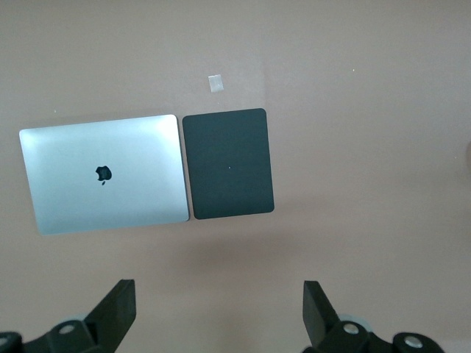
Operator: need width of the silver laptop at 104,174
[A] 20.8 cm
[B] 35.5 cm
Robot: A
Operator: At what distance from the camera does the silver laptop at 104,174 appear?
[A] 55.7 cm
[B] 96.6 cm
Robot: A
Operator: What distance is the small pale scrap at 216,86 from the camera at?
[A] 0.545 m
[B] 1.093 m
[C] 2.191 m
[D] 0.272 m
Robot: A
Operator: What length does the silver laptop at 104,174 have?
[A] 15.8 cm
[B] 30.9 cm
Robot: B
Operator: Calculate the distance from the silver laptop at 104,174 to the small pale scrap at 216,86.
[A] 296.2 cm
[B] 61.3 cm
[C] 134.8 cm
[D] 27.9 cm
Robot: D
